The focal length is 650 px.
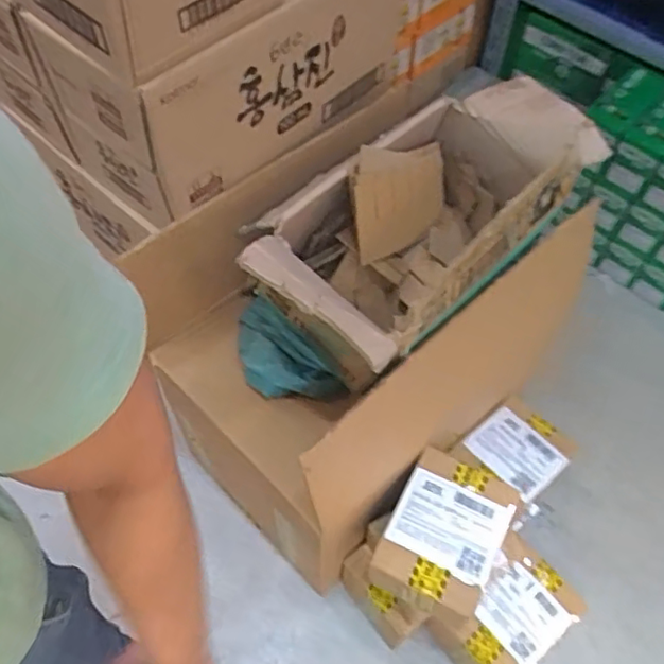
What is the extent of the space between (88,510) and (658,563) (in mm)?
1258

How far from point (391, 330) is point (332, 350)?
0.567 ft

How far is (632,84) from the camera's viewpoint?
60.87 inches

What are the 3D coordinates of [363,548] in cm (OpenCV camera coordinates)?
(5.3, 36.6, 110.0)

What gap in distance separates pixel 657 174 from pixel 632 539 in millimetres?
771

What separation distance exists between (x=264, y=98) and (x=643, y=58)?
1062mm

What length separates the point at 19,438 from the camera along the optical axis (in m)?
0.253

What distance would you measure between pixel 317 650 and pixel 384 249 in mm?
740

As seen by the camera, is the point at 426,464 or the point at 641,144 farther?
the point at 641,144

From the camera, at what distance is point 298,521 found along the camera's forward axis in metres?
0.923

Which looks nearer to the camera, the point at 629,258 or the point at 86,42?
the point at 86,42

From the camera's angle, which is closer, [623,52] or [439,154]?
[439,154]

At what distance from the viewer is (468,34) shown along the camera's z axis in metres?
1.679

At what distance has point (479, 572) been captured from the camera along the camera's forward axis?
0.881 metres

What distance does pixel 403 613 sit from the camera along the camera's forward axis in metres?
1.059

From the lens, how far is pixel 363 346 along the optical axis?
0.721 meters

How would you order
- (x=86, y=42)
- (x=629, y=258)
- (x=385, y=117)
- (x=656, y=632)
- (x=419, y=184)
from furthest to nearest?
(x=629, y=258) > (x=656, y=632) > (x=385, y=117) > (x=419, y=184) > (x=86, y=42)

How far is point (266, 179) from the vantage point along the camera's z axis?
97.8 cm

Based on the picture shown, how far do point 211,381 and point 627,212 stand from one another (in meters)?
1.063

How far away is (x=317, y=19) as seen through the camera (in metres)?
0.886

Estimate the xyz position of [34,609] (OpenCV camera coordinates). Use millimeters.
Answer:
(-217, 203, 476)

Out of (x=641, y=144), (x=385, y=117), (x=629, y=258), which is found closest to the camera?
(x=385, y=117)

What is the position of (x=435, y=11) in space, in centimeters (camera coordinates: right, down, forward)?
(24.0, -74.5, 151.3)
